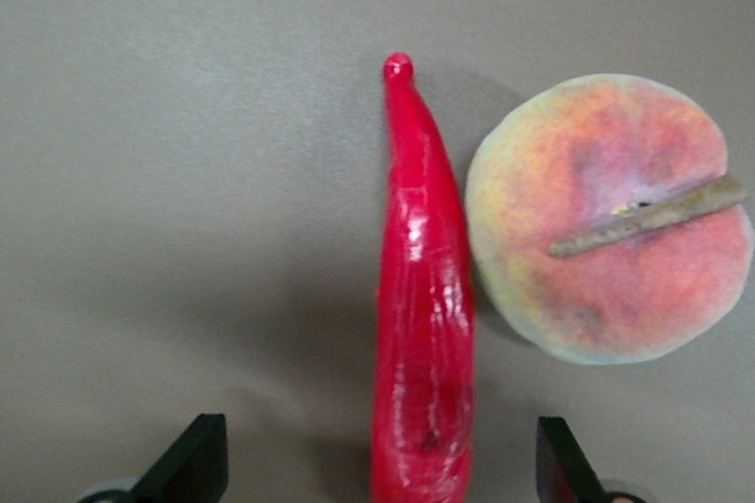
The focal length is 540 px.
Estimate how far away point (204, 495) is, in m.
0.14
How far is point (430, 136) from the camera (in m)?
0.15
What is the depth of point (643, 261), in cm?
12.9
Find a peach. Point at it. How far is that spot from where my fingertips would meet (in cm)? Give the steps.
Where the fingertips would meet: pixel (383, 427), depth: about 16.4 cm
Peach: pixel (601, 146), depth: about 12.9 cm
Ahead = object depth - fingertip depth = 12.9 - 16.4 = -3.5 cm
Right of the fingertips: about 5.5 cm
Down from the fingertips: about -8.1 cm
Distance = sqrt(ahead^2 + right^2 + down^2) = sqrt((-3.5)^2 + 5.5^2 + (-8.1)^2) = 10.4 cm
